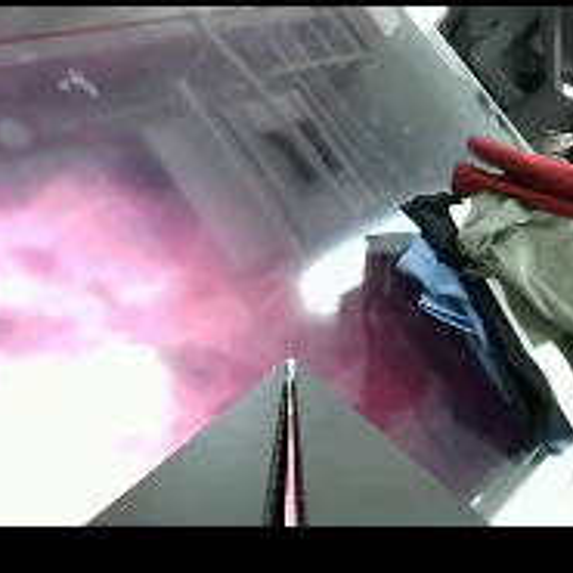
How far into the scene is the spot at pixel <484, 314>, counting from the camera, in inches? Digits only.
35.0

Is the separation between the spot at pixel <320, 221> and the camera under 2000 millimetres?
Yep.

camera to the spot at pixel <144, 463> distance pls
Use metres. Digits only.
0.608

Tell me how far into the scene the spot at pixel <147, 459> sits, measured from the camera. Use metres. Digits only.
0.610

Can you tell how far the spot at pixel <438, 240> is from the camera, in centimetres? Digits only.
90.4

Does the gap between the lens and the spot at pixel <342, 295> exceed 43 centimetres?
Yep.

